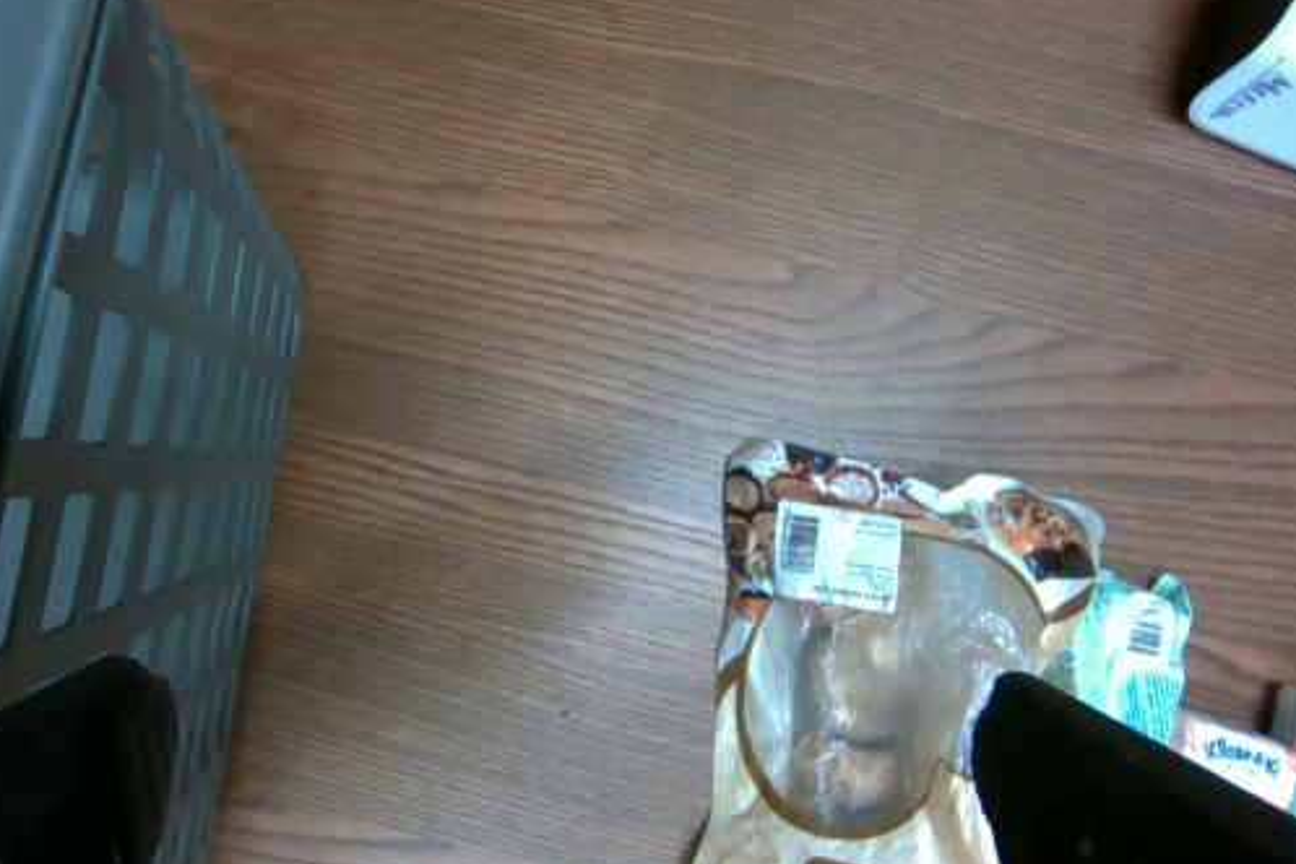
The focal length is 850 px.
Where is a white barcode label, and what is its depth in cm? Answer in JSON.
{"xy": [839, 542], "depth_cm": 34.2}
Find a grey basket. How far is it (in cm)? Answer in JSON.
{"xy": [19, 277], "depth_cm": 10.1}
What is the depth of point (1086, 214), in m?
0.394
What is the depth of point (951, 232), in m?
0.392
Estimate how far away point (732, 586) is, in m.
0.370
